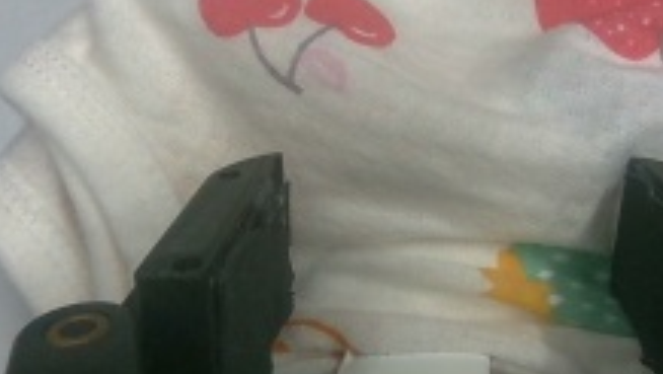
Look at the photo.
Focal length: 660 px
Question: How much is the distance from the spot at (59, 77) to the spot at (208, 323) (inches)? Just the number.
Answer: 1.9

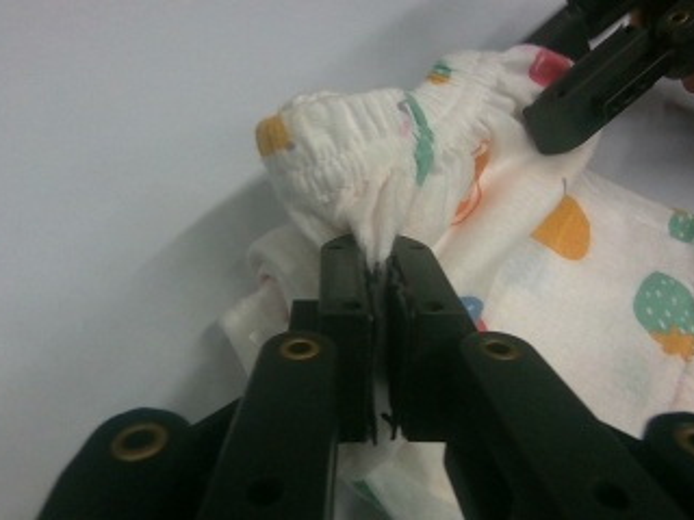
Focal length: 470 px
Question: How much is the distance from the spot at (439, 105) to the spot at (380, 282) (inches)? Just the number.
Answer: 2.5

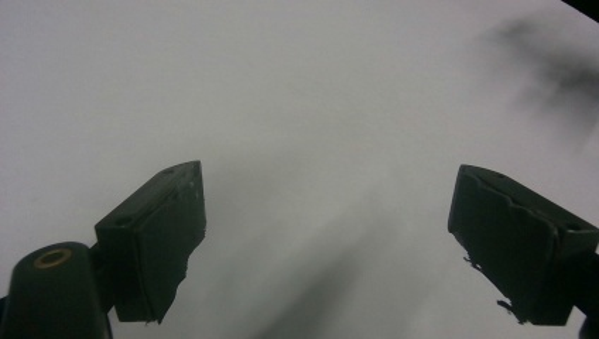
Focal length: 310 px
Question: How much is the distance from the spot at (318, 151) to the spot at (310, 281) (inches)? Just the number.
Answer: 2.7

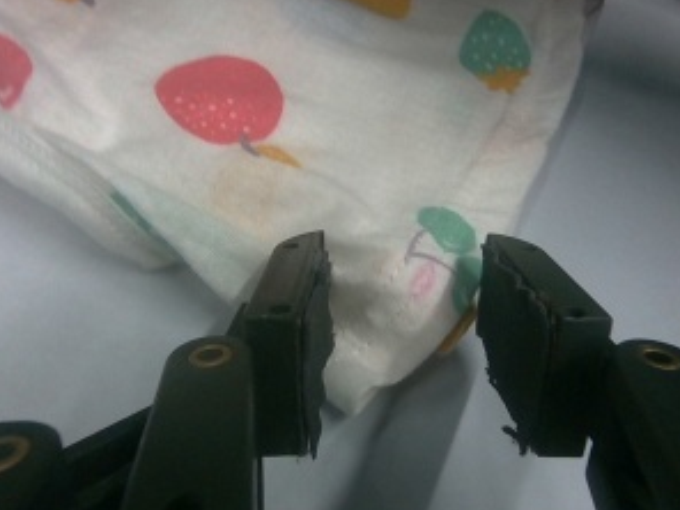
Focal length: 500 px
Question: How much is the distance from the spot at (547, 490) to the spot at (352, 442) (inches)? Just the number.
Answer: 1.7

